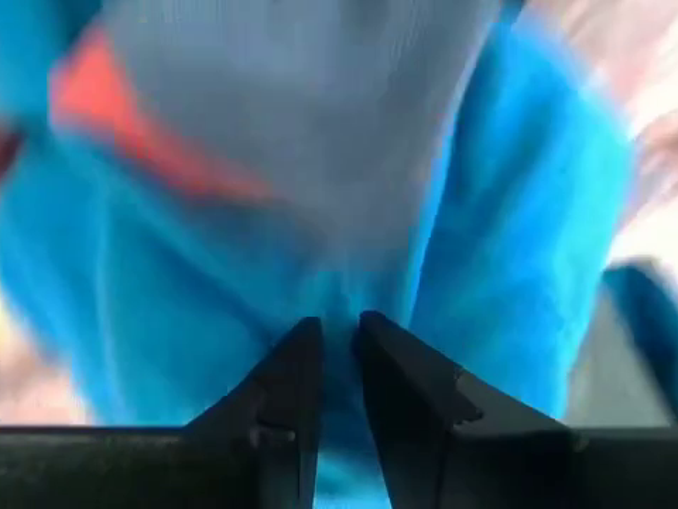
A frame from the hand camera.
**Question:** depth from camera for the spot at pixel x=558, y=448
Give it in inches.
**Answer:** 1.5 inches

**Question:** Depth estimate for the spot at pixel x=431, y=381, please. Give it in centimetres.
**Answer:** 7.1 centimetres

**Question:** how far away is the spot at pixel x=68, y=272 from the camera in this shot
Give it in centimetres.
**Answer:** 13.3 centimetres

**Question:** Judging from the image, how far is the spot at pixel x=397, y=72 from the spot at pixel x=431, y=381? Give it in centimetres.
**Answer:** 8.2 centimetres

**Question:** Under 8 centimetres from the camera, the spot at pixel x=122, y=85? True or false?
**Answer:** false

